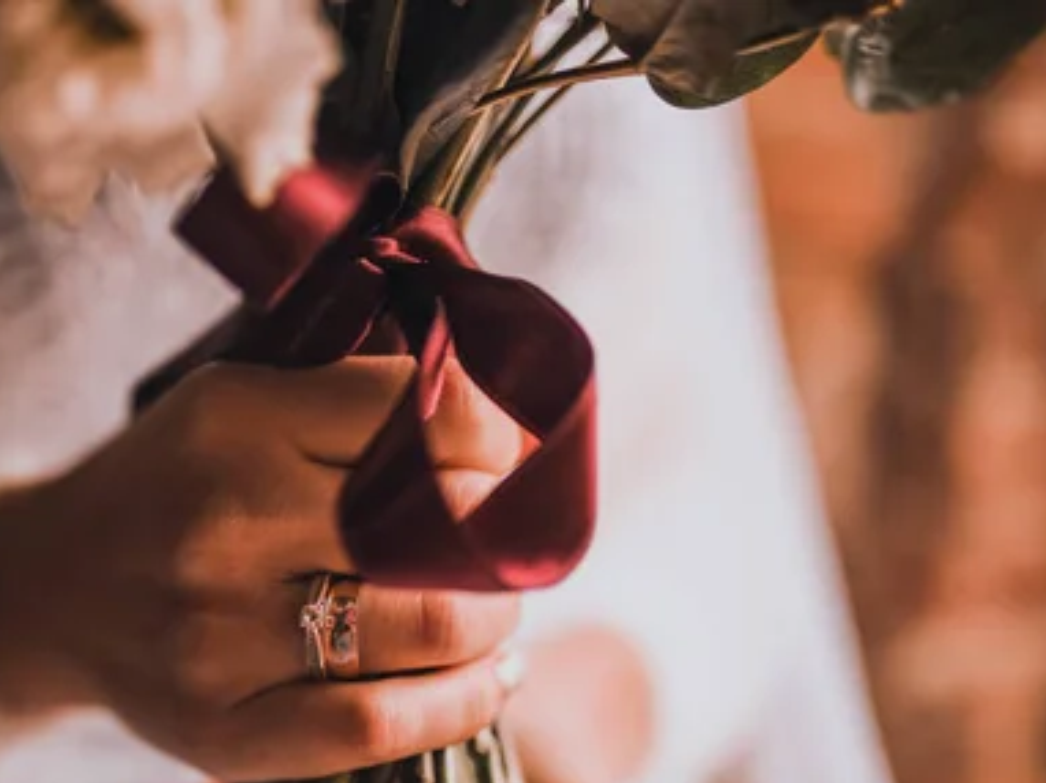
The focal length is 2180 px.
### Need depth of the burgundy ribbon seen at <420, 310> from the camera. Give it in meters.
0.46 meters

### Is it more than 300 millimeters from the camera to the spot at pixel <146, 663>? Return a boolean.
true

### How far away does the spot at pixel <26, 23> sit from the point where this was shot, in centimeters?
37 centimeters

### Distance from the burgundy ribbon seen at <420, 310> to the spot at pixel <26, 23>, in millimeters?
123 millimeters

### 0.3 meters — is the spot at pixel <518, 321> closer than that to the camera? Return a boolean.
false

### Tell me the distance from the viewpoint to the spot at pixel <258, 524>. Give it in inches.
19 inches

